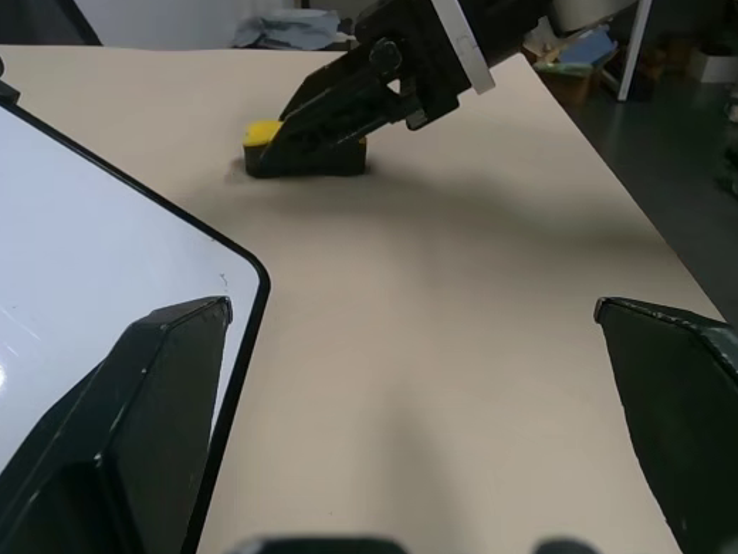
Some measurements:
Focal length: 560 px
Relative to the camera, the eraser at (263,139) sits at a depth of 12 in.
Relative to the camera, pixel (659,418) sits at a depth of 3 in.
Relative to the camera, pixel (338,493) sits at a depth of 6 in.
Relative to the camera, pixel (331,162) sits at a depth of 12 in.
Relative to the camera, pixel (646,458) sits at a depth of 3 in.
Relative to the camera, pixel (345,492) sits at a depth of 6 in.
